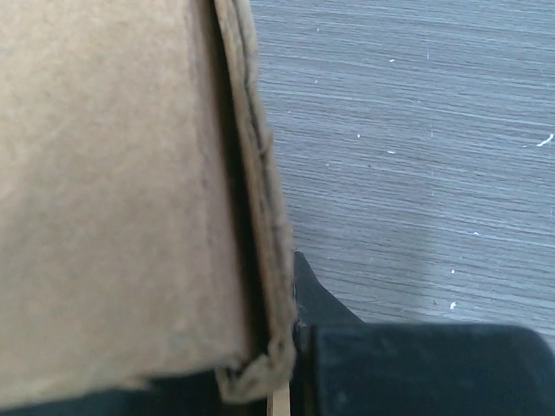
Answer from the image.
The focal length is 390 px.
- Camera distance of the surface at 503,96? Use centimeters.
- Around 23.2 cm
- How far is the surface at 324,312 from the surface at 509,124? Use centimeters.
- Around 20.1 cm
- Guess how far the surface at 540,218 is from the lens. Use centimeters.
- Around 20.8 cm
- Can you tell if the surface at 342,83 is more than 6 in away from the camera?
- Yes
